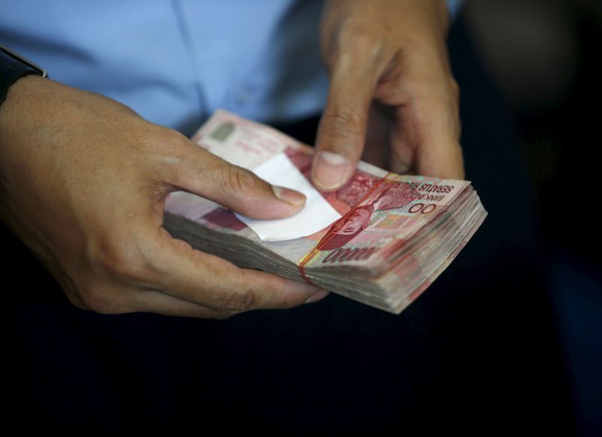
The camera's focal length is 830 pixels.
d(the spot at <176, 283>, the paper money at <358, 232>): 0.081 m
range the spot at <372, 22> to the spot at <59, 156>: 0.171 m
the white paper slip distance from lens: 0.384 m
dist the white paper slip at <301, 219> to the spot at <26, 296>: 0.134 m
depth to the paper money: 0.361 m
